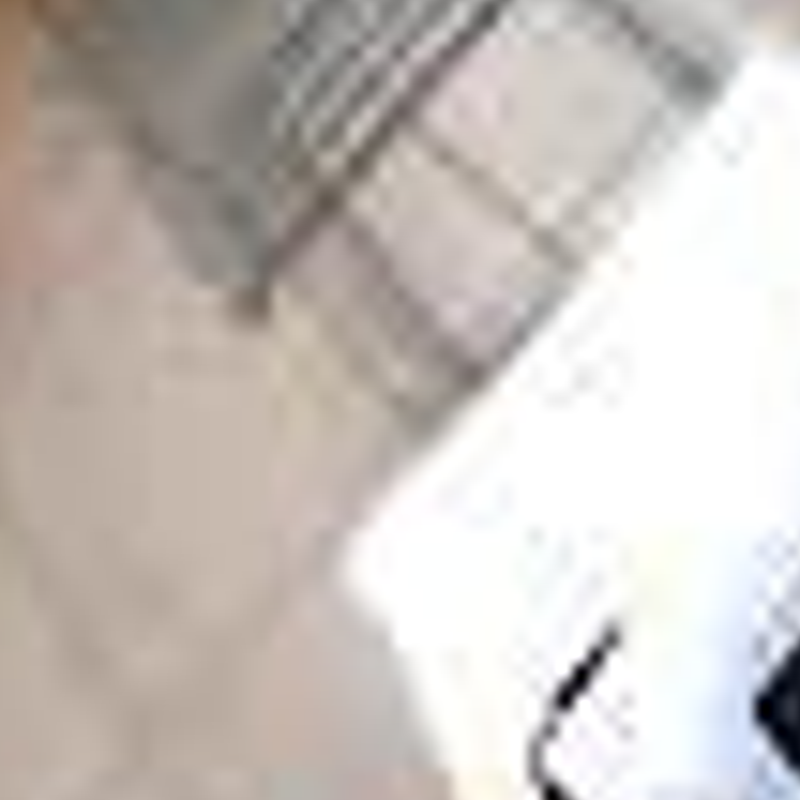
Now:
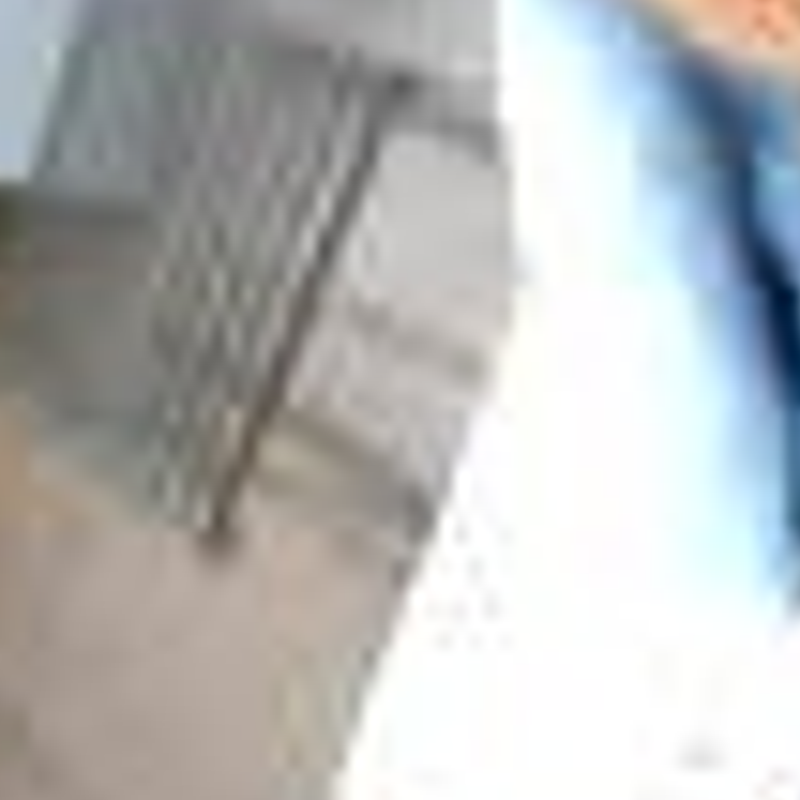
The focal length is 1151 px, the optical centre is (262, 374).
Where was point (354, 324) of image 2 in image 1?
[431, 149]
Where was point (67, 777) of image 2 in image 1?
[8, 497]
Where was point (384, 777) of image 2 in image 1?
[412, 552]
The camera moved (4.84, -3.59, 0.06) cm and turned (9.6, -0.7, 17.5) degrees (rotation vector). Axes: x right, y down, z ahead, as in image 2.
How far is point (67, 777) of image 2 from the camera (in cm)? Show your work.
Match in image 1: (8, 497)
Lens distortion: too large to triangulate
Depth ≈ 178.2 cm
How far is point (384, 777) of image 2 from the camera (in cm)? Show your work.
Match in image 1: (412, 552)
Lens distortion: too large to triangulate
Depth ≈ 44.3 cm
